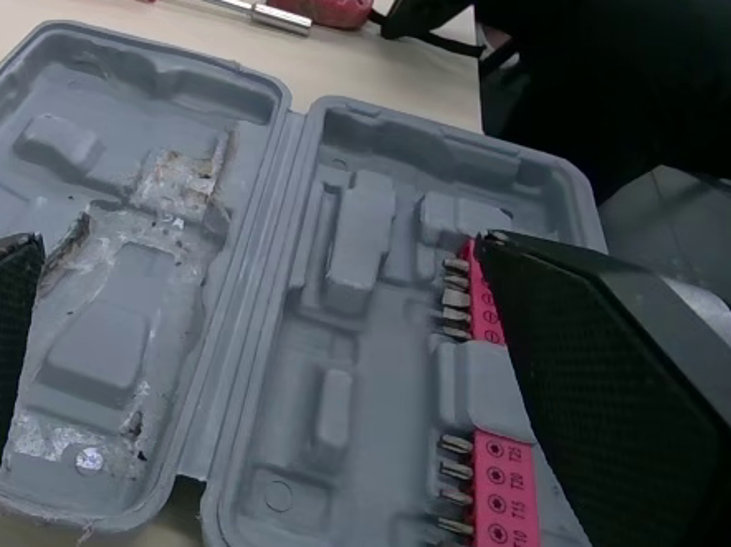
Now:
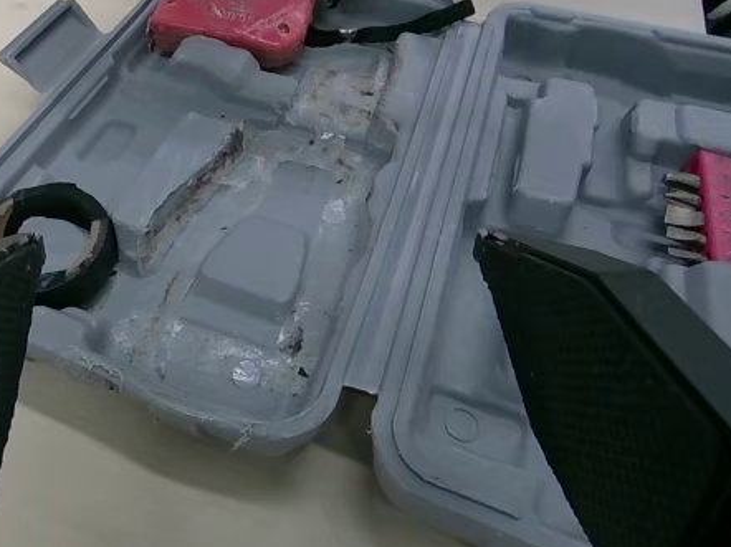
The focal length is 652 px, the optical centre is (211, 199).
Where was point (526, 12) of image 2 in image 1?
[342, 106]
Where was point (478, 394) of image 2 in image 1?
[293, 466]
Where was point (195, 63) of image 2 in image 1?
[45, 143]
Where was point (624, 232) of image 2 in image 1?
[413, 310]
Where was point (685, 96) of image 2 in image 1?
[464, 183]
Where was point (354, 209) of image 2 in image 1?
[191, 291]
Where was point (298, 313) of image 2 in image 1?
[138, 397]
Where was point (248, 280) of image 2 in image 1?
[92, 366]
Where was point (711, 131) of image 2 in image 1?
[478, 222]
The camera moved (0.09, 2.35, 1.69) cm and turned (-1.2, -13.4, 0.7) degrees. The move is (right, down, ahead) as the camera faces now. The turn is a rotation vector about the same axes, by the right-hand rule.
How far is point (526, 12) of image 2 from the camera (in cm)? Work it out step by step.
Match in image 1: (342, 106)
Lens distortion: small
Corrected for the turn = (342, 106) rotated by (1.2, 13.4, -0.7) degrees = (511, 81)
Shift in y = 81 - 12 = 69 px
Pixels from centre = 81 - 199 = -118 px
Depth = (focal length * move down - pixels from centre * move ahead) / shift = (652 * 2.35 - (-118) * 1.69) / 69 = (1532.2 - (-199.42)) / 69 = 1731.62 / 69 = 25.1 cm
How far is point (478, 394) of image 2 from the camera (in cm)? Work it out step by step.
Match in image 1: (293, 466)
Lens distortion: small
Corrected for the turn = (293, 466) rotated by (1.2, 13.4, -0.7) degrees = (458, 464)
Shift in y = 464 - 394 = 70 px
Pixels from centre = 464 - 199 = 265 px
Depth = (focal length * move down - pixels from centre * move ahead) / shift = (652 * 2.35 - 265 * 1.69) / 70 = (1532.2 - 447.85) / 70 = 1084.35 / 70 = 15.5 cm
